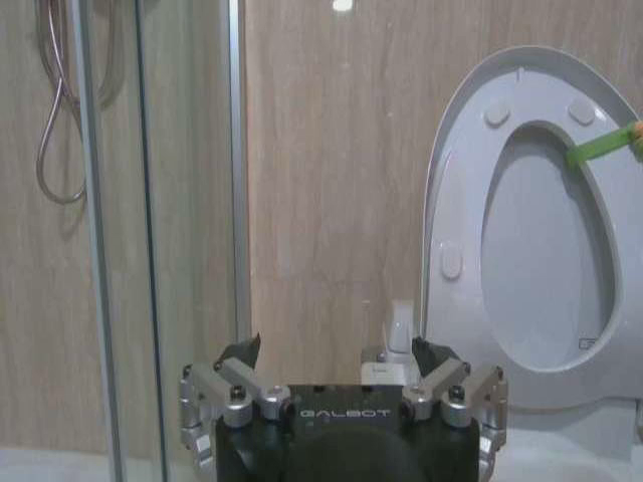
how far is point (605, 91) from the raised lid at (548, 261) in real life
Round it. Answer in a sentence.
Between the raised lid at (548, 261) and point (605, 91), the distance is 0.23 m.
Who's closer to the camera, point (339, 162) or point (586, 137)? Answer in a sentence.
Comparing how far point (339, 162) and point (586, 137) are from the camera, the nearer is point (586, 137).
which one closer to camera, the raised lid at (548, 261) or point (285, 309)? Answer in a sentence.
For the raised lid at (548, 261) versus point (285, 309), closer to the camera is the raised lid at (548, 261).
